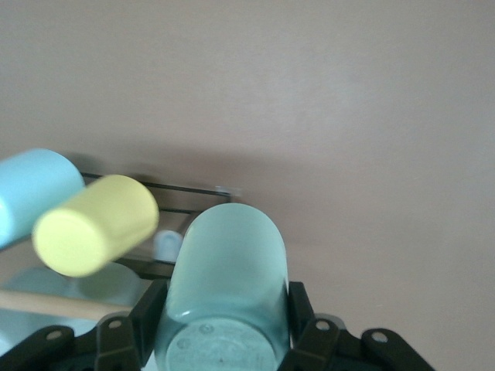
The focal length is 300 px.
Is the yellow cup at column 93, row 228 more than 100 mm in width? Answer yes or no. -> No
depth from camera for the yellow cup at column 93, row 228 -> About 22.2 cm from the camera.
